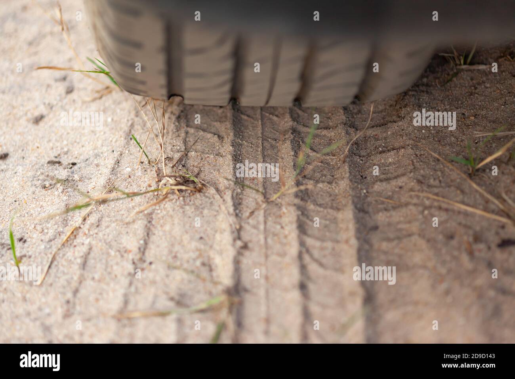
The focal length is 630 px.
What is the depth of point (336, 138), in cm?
40.5
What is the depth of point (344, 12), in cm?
31.7
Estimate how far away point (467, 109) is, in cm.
40.4
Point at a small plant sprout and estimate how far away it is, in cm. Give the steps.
Pixel: (13, 242)
Edge pixels: (10, 217), (16, 267)
Size in the image = √((16 - 10)² + (267 - 217)²) = 50 px
Real size ≈ 2.8 cm
Depth = focal length · real size / size in the image = 630 · 2.8 / 50 = 35.3 cm
